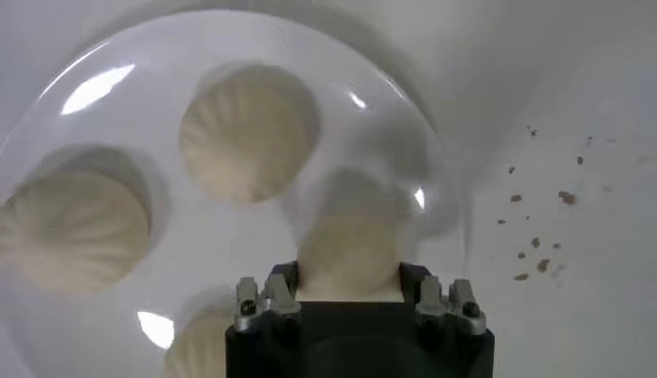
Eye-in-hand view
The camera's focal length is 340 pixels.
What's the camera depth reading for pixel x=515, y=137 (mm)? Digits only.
263
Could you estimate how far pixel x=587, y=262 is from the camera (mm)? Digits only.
285
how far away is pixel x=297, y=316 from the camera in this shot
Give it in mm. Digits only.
151
